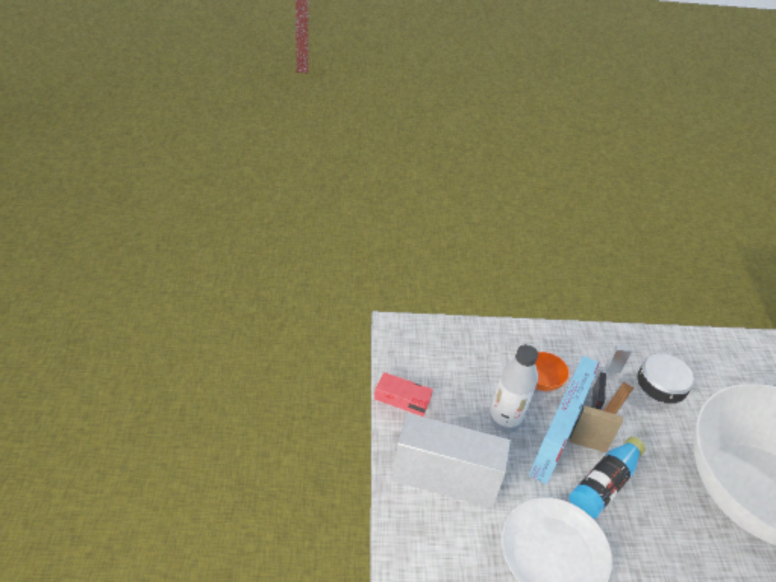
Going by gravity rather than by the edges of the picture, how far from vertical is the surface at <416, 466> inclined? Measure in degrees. 0 deg
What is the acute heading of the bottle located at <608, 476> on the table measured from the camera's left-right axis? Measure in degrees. 45 deg
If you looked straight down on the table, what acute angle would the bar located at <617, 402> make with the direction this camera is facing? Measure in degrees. 34 deg
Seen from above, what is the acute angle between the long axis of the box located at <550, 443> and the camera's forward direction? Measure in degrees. 25 deg
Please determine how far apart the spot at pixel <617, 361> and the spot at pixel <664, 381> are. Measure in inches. 3 inches
